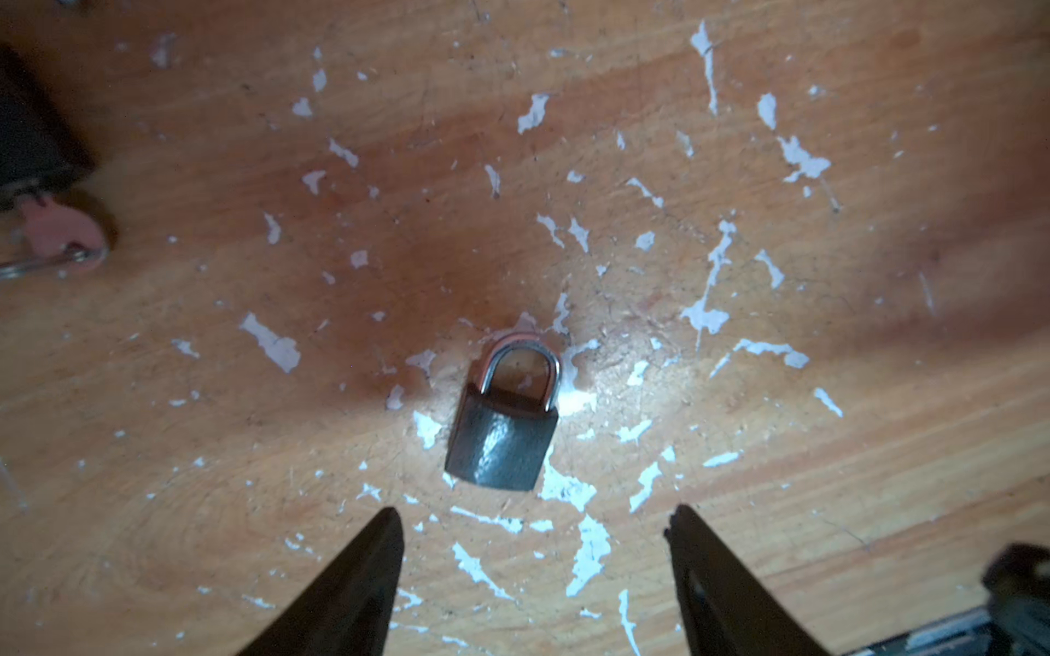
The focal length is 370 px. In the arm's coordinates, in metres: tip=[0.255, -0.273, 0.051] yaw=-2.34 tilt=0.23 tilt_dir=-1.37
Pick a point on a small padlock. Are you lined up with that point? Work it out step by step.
Small padlock: at (505, 422)
Where the gripper would land: (518, 455)
Error right in the image ≈ -0.004 m
Error up in the image ≈ 0.013 m
Image right, in the arm's axes = (cos(yaw), sin(yaw)) = (cos(-2.34), sin(-2.34)) = (-0.696, -0.718)
Image up, in the arm's axes = (-sin(yaw), cos(yaw)) = (0.718, -0.696)
Move = error right × image right + error up × image up = -0.004 × (-0.696, -0.718) + 0.013 × (0.718, -0.696) = (0.012, -0.006) m
Goal = tip + move = (0.255, -0.273) + (0.012, -0.006) = (0.267, -0.279) m
Distance to move = √(0.012² + (-0.006)²) = 0.013 m
Lined up (within 0.02 m)? 0.013 < 0.02, so yes
